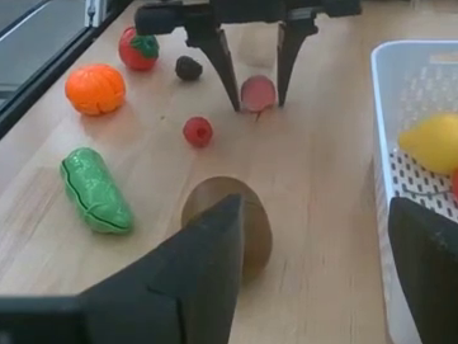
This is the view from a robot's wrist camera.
For alignment with the lemon near (448, 144), the direction of travel is right.
The fingertips would come level with the lemon near (448, 144) after a forward move of 17.4 centimeters.
